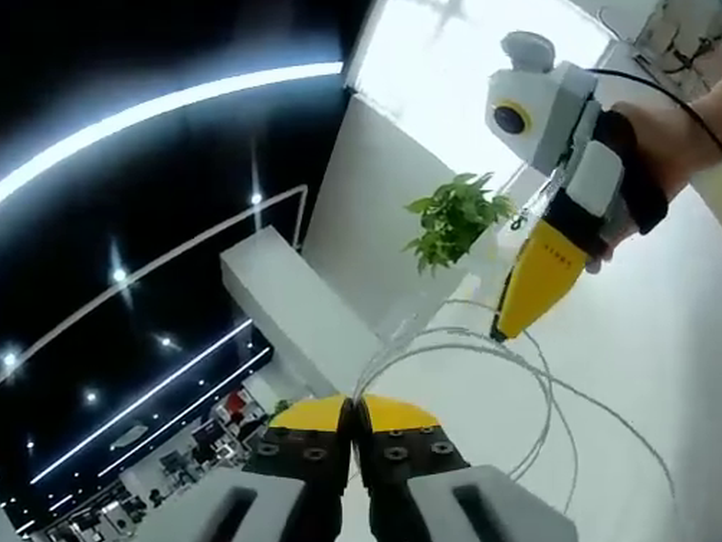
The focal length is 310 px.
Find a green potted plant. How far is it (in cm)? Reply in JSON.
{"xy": [455, 216], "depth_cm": 88.2}
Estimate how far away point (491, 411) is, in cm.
28.2
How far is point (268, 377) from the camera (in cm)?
533.4
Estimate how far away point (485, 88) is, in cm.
194.5
